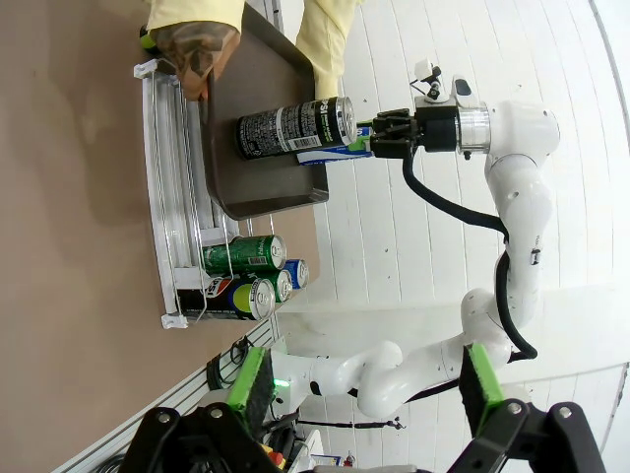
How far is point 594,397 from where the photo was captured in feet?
5.137

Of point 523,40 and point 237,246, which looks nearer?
point 237,246

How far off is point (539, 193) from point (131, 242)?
57.0 cm

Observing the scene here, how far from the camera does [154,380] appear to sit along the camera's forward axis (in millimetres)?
432

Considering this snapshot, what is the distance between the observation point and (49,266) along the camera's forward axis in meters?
0.302

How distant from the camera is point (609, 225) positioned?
1.487 m

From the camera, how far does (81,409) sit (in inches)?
12.20

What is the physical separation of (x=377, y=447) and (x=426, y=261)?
116.6 cm

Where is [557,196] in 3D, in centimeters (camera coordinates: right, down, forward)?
(129.2, -23.7, 158.1)

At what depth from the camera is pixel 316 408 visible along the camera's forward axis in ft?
6.286

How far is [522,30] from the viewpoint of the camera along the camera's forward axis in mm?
1445

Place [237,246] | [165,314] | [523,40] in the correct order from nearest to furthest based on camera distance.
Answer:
1. [165,314]
2. [237,246]
3. [523,40]

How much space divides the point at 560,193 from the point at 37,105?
206.6cm

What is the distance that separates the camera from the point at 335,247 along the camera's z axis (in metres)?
2.052

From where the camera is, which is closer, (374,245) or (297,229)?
(297,229)

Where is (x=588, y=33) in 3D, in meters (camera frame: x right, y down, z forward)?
(1.517, -1.152, 1.295)

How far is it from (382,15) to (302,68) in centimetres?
143.5

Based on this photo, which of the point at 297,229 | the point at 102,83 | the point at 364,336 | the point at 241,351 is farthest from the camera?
the point at 364,336

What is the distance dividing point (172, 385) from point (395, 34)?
192.8 centimetres

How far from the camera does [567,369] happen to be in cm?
162.1

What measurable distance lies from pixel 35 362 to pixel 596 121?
89.74 inches

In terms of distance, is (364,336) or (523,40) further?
(364,336)

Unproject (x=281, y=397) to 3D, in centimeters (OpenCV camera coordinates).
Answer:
(-9.7, 45.2, 96.5)
